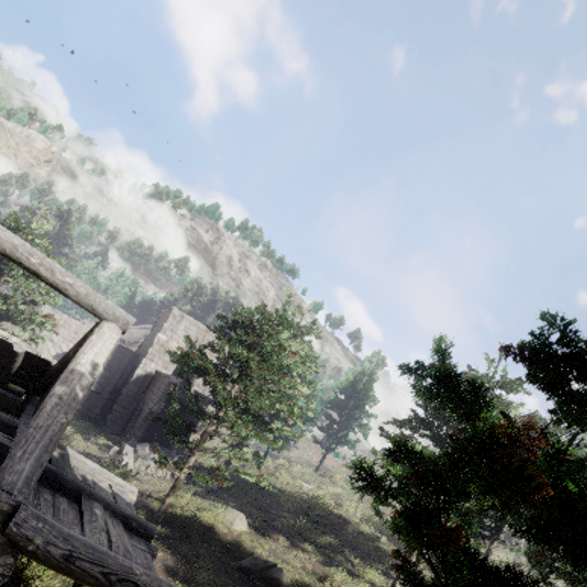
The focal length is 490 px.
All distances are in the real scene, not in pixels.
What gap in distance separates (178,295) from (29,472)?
68.2m

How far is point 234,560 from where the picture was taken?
1627cm

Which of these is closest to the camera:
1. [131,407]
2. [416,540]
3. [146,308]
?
[416,540]

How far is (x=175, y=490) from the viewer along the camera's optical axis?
55.9 ft

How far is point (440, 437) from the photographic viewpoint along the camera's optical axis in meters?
20.5

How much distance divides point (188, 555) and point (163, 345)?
21.2 m

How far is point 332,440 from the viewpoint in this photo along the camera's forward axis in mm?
44613

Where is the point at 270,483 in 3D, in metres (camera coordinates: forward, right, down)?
(31.76, -1.55, 13.07)

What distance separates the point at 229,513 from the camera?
1985cm

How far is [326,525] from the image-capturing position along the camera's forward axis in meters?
26.5

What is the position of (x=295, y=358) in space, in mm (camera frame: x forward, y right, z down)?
(19136, 79, 2690)

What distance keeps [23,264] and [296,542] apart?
17.8m

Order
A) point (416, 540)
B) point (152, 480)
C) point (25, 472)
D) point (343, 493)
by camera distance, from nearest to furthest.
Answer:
point (416, 540) < point (25, 472) < point (152, 480) < point (343, 493)

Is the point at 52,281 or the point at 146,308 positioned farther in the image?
the point at 146,308

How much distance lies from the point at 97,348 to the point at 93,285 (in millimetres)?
72686

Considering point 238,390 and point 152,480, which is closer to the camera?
point 238,390

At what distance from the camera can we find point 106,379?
3567 centimetres

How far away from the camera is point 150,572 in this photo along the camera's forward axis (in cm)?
590

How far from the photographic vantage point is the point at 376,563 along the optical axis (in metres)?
23.3

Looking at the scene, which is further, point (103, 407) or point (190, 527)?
point (103, 407)

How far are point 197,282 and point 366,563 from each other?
189ft

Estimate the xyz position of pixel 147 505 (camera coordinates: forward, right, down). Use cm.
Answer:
(1808, -567, 832)

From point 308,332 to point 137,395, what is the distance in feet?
47.7
